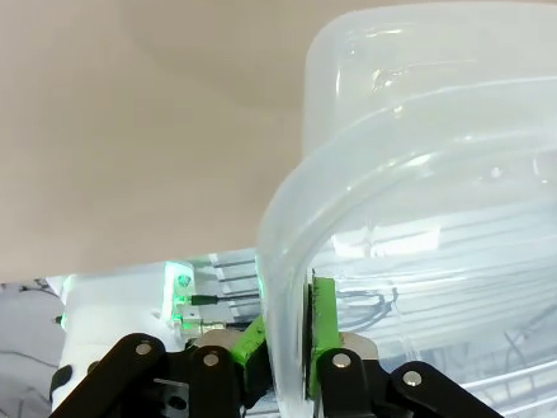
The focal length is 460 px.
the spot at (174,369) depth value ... 0.11 meters
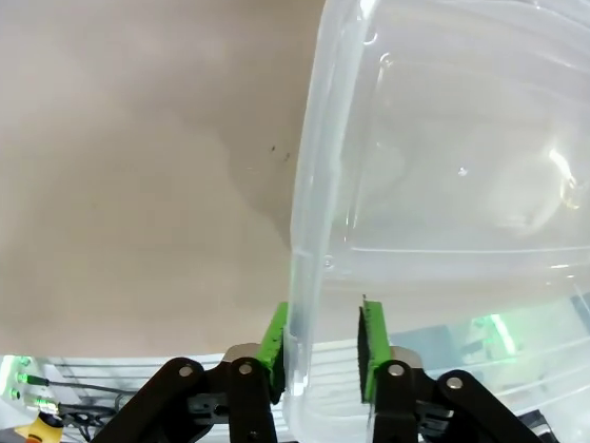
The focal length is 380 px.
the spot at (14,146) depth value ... 0.16 meters
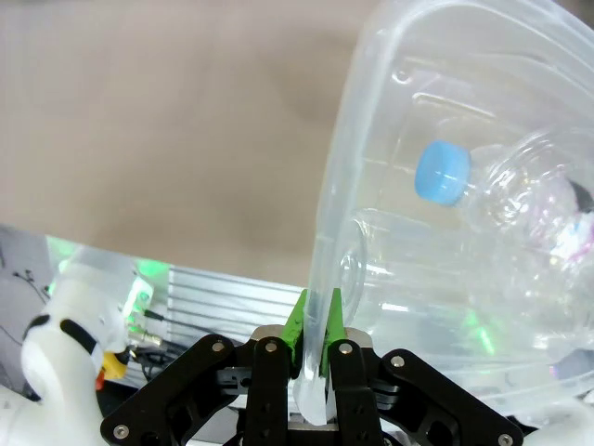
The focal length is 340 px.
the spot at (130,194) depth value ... 0.32 meters
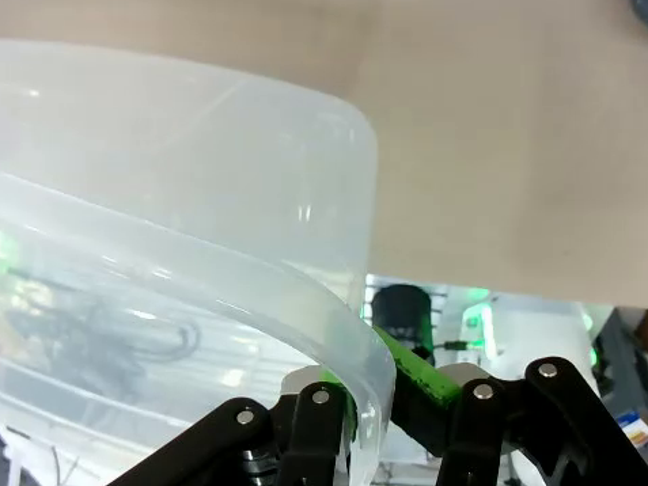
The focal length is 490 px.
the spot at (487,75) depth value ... 0.30 meters
